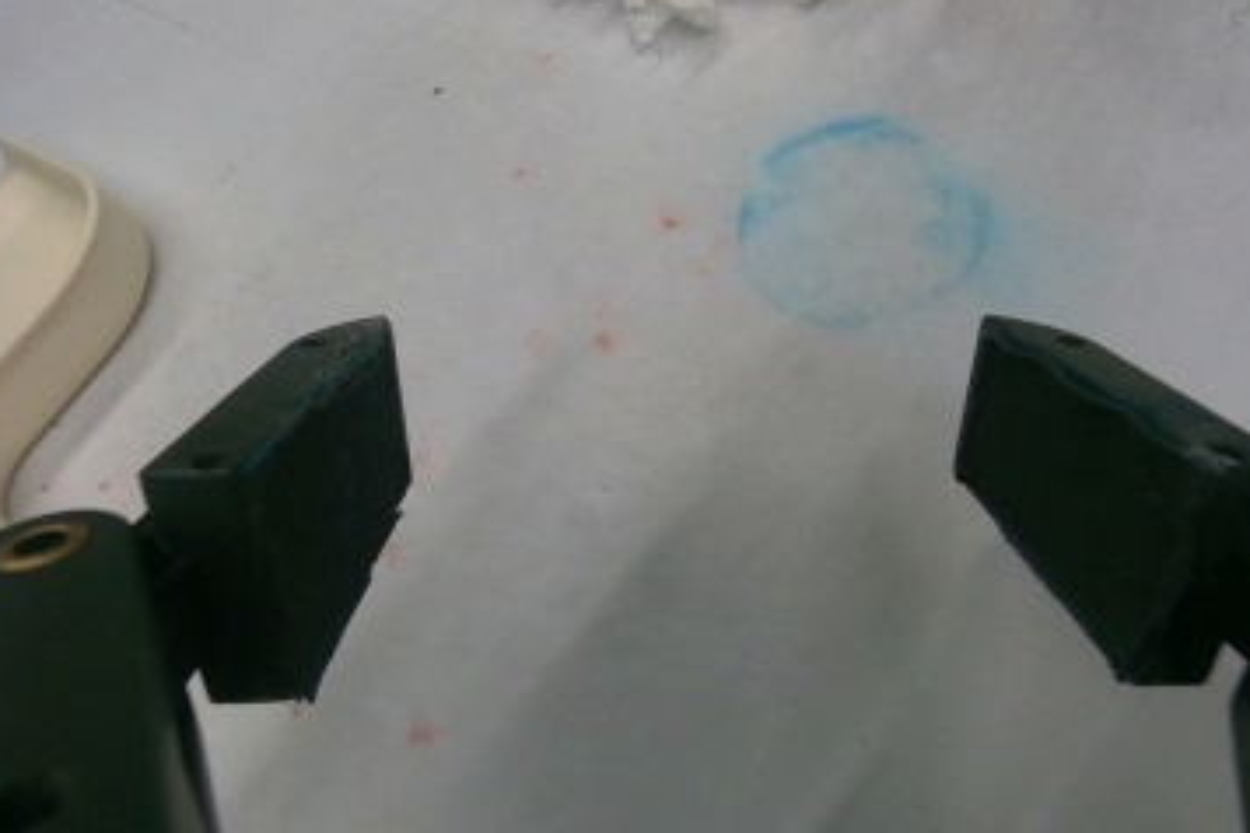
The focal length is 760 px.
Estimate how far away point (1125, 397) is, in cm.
7.7
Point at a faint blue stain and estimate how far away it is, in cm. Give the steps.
Pixel: (863, 218)
Opposite edges: (740, 260), (973, 183)
Apparent size = √((973 - 740)² + (260 - 183)²) = 245 px
Actual size ≈ 4.5 cm
Depth = focal length · actual size / apparent size = 760 · 4.5 / 245 = 14.0 cm
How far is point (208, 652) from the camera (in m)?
0.072
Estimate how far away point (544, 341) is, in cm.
15.1
